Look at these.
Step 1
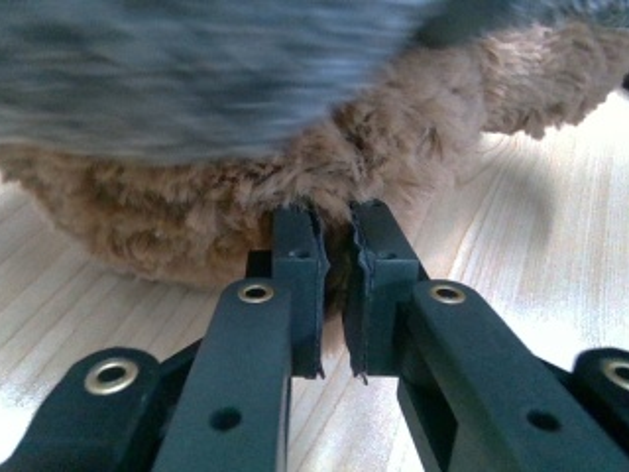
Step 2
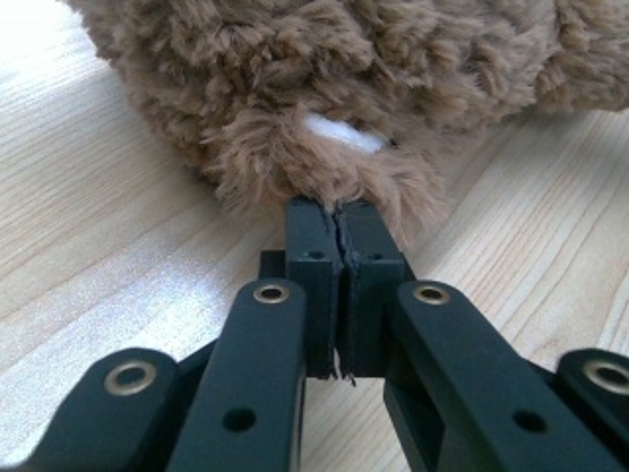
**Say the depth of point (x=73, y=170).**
14.8 centimeters

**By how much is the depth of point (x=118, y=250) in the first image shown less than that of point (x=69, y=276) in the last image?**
2.4 centimeters

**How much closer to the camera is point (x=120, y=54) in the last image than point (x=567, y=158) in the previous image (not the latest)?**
12.8 centimeters

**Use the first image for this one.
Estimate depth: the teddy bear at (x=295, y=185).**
9.7 centimeters

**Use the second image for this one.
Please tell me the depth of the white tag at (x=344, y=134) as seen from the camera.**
10.9 centimeters

